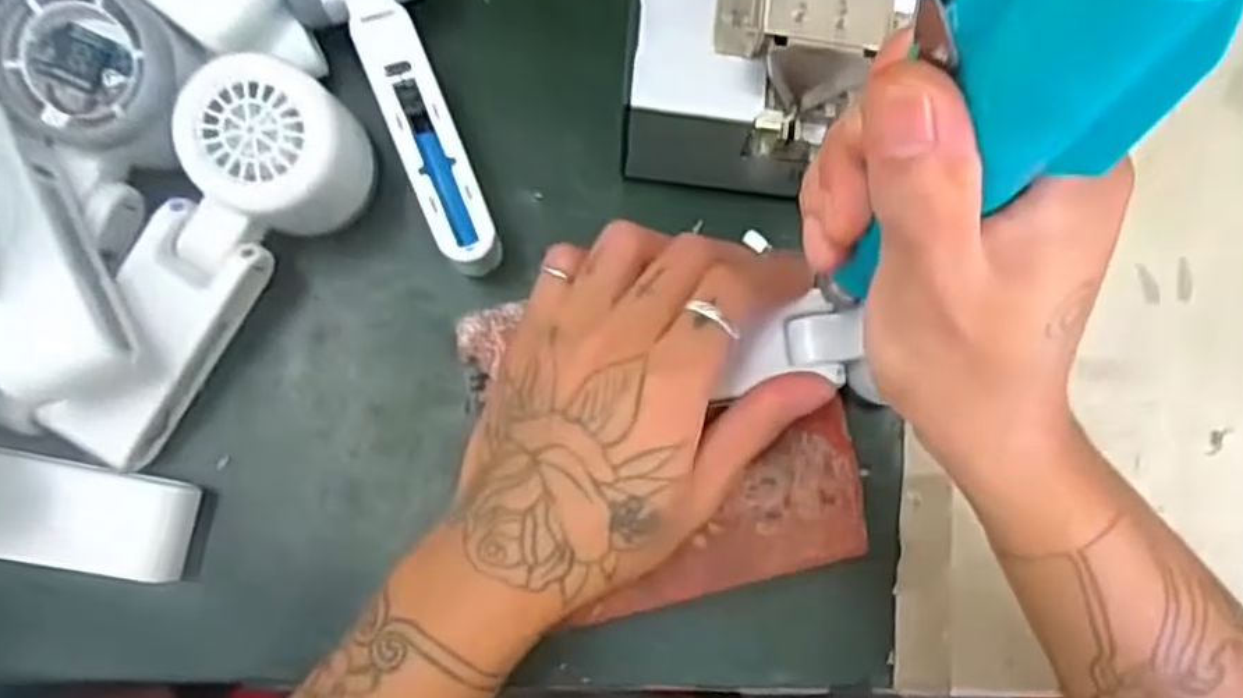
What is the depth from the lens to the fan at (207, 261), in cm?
33.3
